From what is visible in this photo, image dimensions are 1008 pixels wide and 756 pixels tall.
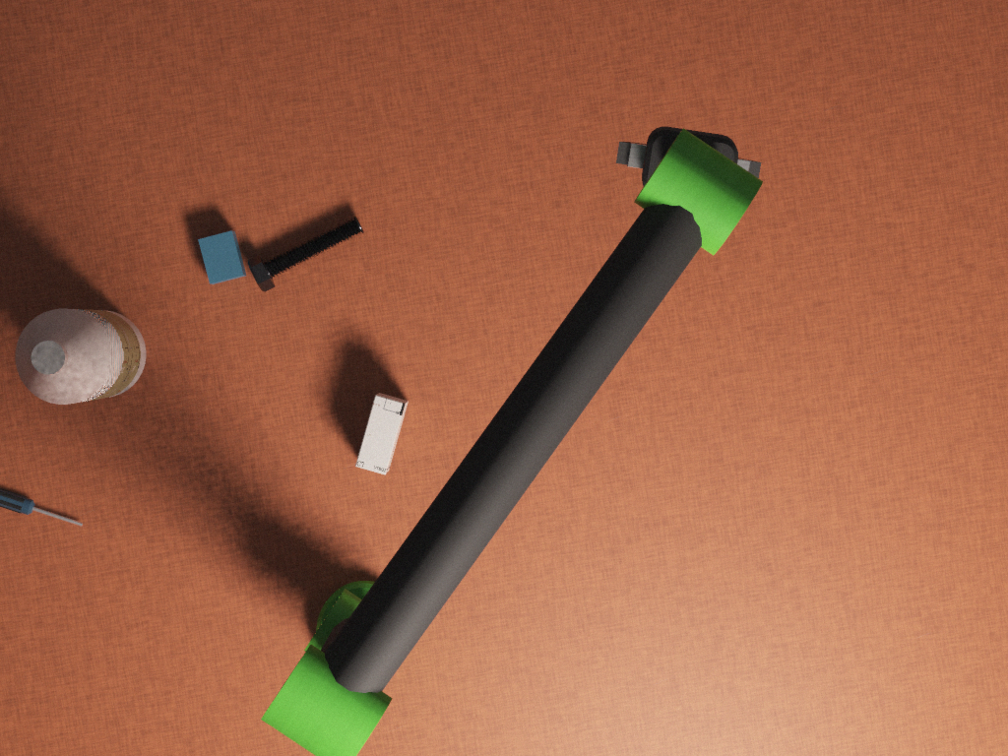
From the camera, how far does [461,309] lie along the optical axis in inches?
103.08

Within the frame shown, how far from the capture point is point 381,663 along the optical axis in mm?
2035

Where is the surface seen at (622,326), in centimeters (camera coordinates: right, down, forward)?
(9.4, -4.1, 206.6)

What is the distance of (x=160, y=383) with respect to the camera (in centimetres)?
262.0

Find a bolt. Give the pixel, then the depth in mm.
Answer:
(300, 254), 2596 mm

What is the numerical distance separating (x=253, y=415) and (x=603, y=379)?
63.6 centimetres

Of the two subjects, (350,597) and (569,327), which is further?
(350,597)

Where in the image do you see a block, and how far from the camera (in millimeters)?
[221, 257], 2587 millimeters

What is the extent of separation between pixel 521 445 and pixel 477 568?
590 millimetres

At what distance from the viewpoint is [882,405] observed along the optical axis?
2620mm

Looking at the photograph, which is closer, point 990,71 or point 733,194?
point 733,194

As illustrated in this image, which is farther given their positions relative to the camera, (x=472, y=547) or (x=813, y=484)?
(x=813, y=484)

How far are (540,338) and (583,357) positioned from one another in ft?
1.839

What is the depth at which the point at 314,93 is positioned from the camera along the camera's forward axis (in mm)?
2614

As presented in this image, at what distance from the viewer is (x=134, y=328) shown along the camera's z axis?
102.20 inches

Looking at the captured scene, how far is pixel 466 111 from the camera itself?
261.4 centimetres

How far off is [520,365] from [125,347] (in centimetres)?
40.2

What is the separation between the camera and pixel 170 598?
8.609 ft

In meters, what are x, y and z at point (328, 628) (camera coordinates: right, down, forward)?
(-0.166, 0.237, 2.462)
